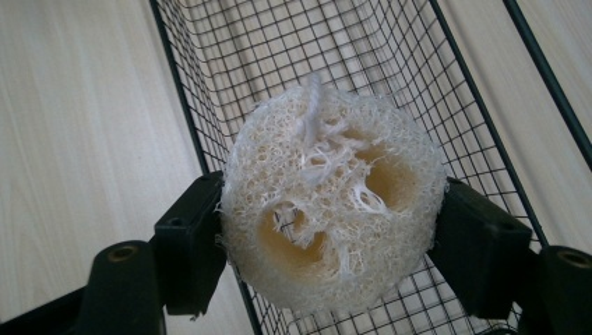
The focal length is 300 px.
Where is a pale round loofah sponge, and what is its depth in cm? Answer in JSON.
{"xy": [334, 191], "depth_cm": 6.7}
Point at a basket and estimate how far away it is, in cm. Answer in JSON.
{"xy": [245, 46], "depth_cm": 24.6}
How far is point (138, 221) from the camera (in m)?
0.232
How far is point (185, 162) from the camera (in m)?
0.237
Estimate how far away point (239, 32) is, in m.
0.248
